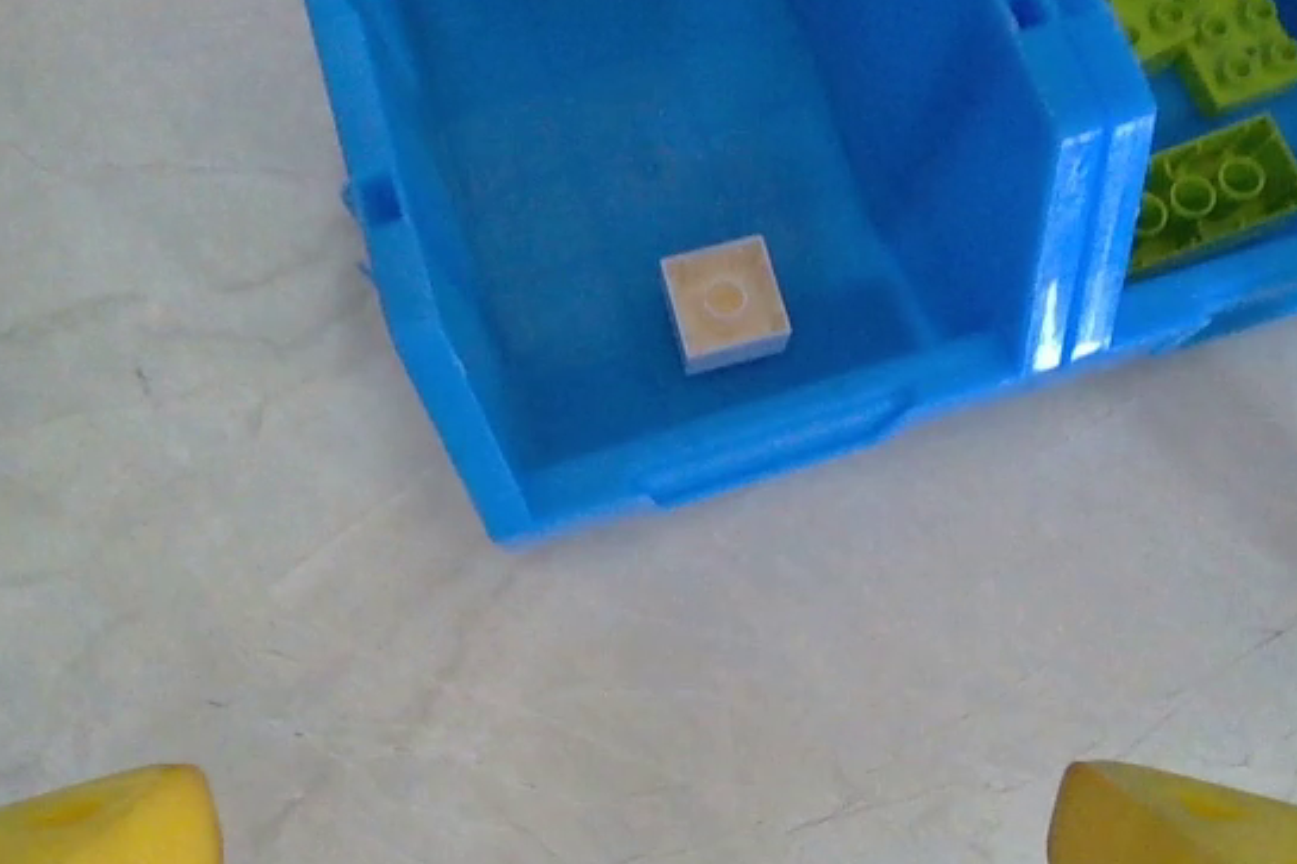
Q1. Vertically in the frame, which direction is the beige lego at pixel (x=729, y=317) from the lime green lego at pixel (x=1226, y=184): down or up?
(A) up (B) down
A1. B

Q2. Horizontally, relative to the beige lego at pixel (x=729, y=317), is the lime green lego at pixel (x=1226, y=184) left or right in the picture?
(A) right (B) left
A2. A

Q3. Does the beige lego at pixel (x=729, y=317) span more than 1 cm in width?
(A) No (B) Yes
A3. B

